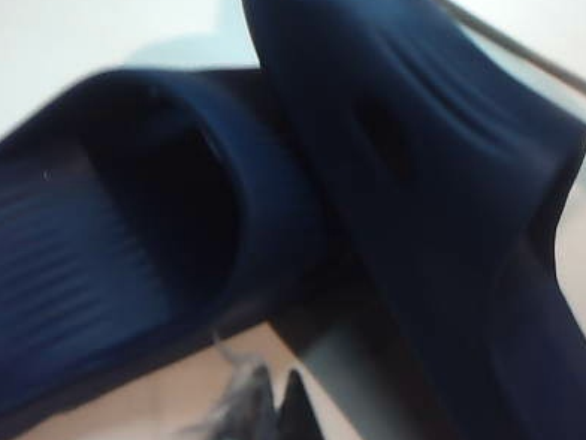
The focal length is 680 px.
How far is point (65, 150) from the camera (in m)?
0.264
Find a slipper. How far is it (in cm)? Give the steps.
Pixel: (444, 165)
Endpoints: (357, 250), (580, 122)
Apparent span = sqrt((580 - 357)^2 + (250 - 122)^2) = 257 px
Actual span ≈ 9.2 cm
Distance from the camera = focal length * actual span / apparent span = 680 * 9.2 / 257 = 24.3 cm
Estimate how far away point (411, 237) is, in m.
0.236
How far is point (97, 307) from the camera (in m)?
0.236
